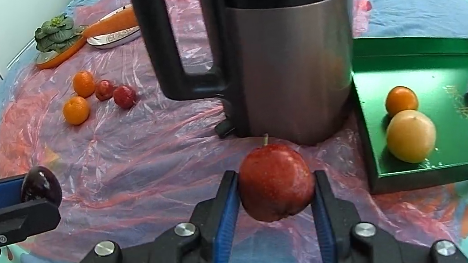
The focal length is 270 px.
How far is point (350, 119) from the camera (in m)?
0.293
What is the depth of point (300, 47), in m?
0.206
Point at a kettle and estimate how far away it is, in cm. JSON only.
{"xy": [278, 23], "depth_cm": 19.0}
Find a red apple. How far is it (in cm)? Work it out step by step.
Position in the image: (276, 184)
Edges: (258, 147), (289, 216)
Apparent size = √((289 − 258)² + (216 − 147)²) = 76 px
Real size ≈ 3.1 cm
Depth = focal length × real size / apparent size = 270 × 3.1 / 76 = 11.0 cm
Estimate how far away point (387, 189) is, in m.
0.219
